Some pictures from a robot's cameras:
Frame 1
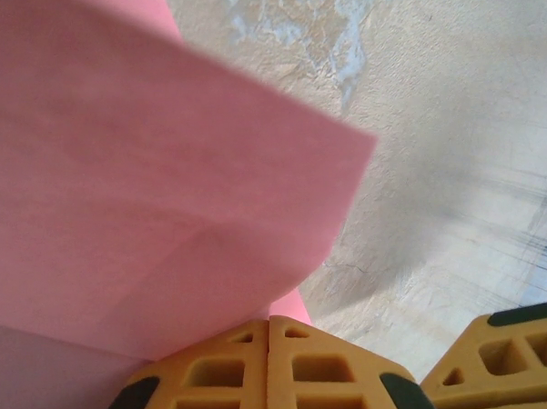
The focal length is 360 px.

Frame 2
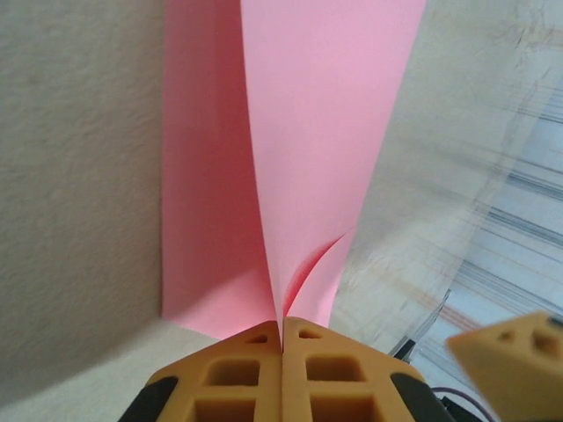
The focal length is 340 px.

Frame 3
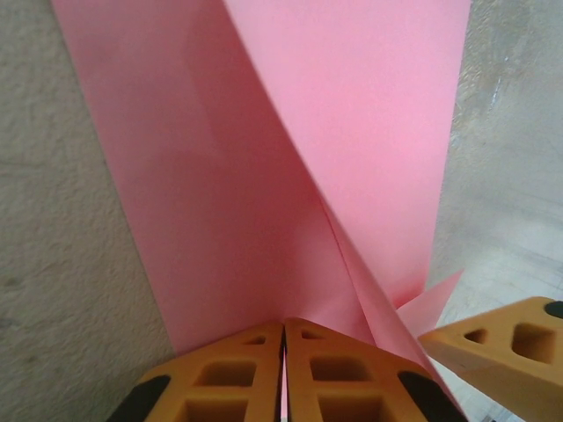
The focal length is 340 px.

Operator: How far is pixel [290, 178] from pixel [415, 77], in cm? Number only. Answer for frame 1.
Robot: 5.5
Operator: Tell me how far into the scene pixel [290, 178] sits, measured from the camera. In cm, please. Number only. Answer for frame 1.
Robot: 8.2
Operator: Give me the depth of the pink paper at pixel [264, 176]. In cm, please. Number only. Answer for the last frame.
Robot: 7.0
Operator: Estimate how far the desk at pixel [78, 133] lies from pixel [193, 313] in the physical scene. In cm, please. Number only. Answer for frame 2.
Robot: 6.0
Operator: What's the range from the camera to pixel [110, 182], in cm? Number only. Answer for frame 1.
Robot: 5.2
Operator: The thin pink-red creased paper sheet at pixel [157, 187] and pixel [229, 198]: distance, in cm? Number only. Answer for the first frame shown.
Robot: 1.6
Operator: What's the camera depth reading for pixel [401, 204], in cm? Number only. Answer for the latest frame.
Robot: 10.8
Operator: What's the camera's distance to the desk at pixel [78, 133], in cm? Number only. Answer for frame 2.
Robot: 5.6
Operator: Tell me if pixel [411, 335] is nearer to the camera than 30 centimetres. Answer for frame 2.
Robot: no
